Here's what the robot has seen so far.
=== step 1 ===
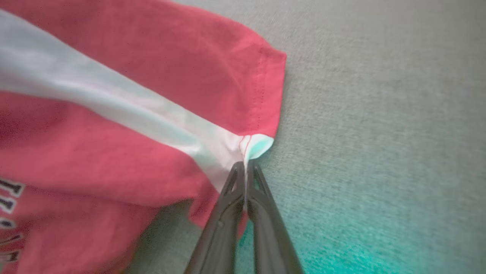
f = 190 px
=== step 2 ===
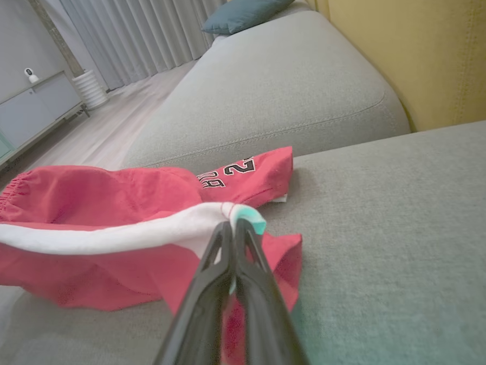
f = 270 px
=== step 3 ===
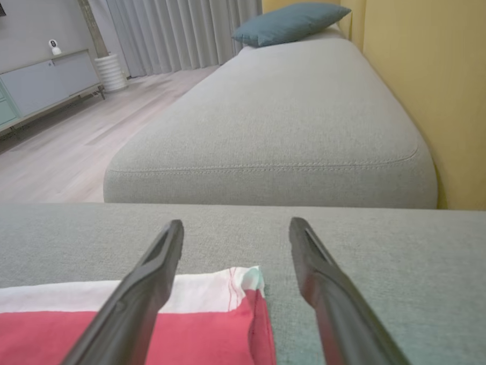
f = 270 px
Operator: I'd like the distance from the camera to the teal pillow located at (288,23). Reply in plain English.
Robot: In this image, the depth of the teal pillow located at (288,23) is roughly 1319 mm.
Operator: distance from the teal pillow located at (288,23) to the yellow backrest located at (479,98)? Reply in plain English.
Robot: The yellow backrest located at (479,98) lies at a distance from the teal pillow located at (288,23) of about 1206 mm.
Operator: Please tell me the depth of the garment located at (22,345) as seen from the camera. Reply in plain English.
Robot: The garment located at (22,345) has a depth from the camera of 121 mm.
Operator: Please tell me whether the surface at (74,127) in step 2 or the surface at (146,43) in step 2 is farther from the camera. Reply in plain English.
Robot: Out of the surface at (74,127) in step 2 and the surface at (146,43) in step 2, the one further from the camera is the surface at (146,43) in step 2.
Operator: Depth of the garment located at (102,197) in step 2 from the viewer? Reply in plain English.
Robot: The garment located at (102,197) in step 2 appears at a camera distance of 245 mm.
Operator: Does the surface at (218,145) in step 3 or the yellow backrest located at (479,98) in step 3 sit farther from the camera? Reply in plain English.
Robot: As for the surface at (218,145) in step 3 and the yellow backrest located at (479,98) in step 3, the farther away is the surface at (218,145) in step 3.
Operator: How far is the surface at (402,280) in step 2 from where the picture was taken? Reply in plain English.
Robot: Along the camera's viewing axis, the surface at (402,280) in step 2 is 143 mm out.
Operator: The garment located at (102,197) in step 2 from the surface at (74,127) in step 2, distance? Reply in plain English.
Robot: Measured in 3D, the distance from the garment located at (102,197) in step 2 to the surface at (74,127) in step 2 is 2983 mm.
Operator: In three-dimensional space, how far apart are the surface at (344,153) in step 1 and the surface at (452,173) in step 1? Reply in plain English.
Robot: The surface at (344,153) in step 1 and the surface at (452,173) in step 1 are 51 mm apart.
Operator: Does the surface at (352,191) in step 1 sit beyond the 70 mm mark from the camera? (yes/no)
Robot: Yes.
